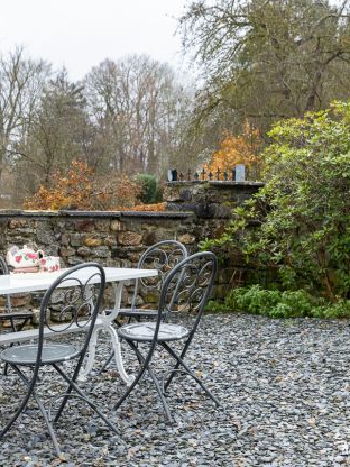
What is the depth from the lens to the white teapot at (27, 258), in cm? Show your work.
Opposite edges: (6, 258), (44, 258)
True size across the line of sight ≈ 20.0 cm
Apparent size = 44 − 6 = 38 px
Focal length ≈ 640 px
Depth = focal length × true size ÷ apparent size = 640 × 20.0 ÷ 38 = 336.8 cm
